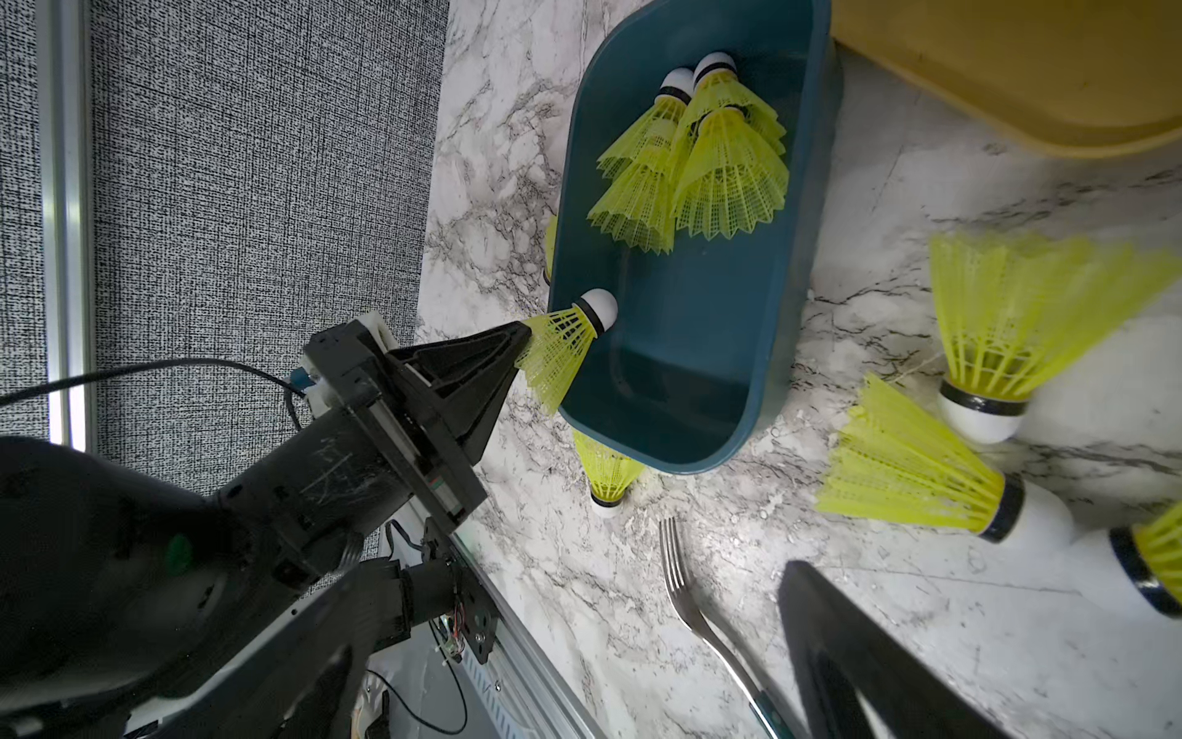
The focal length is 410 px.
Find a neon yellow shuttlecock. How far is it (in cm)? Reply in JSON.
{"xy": [564, 332], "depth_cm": 25.3}
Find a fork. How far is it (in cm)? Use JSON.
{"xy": [687, 609], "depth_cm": 27.5}
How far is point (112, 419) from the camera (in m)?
0.545
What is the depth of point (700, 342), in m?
0.283
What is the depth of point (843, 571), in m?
0.218
